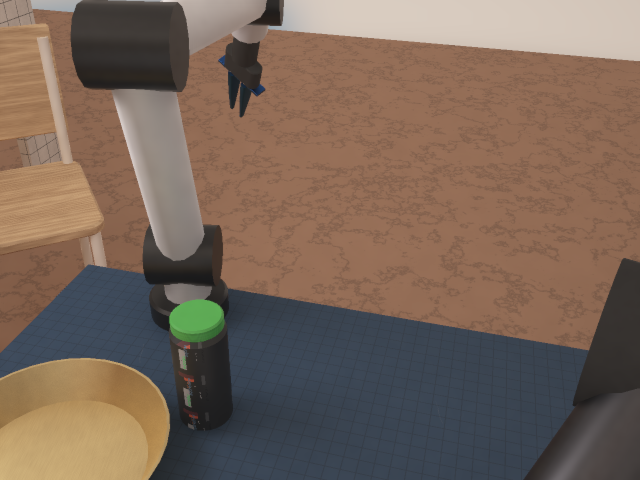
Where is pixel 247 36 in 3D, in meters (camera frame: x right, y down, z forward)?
(-0.113, -0.318, 1.015)

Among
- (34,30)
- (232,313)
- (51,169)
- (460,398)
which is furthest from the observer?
(51,169)

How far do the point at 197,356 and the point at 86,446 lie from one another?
16.9 cm

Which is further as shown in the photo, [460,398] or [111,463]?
[460,398]

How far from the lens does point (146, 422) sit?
720 mm

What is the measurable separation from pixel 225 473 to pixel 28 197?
1.278 metres

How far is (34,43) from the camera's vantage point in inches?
67.04

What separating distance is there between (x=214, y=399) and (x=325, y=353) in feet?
0.610

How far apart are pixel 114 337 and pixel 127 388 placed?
0.131 metres

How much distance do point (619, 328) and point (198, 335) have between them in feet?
1.427

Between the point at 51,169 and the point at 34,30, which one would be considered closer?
the point at 34,30

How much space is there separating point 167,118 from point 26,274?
1.777 meters

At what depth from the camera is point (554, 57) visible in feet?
14.733

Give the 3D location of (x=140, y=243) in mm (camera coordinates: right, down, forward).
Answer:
(-658, 13, 2380)

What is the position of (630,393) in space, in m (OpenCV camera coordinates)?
(0.148, 0.073, 0.309)

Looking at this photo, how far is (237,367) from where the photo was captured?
2.674 feet

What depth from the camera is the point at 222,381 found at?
2.290 ft

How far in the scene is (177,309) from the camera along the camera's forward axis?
2.226 feet

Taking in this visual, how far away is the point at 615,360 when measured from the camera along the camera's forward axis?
12.22 inches

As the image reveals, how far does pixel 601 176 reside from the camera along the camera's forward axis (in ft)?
9.597

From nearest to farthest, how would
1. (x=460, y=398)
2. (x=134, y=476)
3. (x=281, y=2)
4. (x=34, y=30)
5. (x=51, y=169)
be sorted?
(x=134, y=476) → (x=460, y=398) → (x=281, y=2) → (x=34, y=30) → (x=51, y=169)

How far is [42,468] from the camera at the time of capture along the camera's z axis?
2.219 feet

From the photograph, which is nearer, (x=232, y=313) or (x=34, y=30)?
(x=232, y=313)
